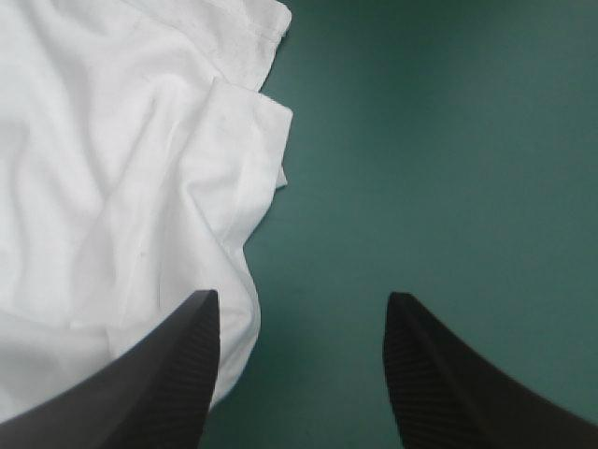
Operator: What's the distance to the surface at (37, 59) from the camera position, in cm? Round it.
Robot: 28 cm
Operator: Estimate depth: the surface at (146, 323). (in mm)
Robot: 243 mm
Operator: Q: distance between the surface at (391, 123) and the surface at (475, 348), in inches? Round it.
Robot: 6 in
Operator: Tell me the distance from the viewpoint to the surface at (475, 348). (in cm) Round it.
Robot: 27 cm
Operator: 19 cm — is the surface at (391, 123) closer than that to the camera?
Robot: No
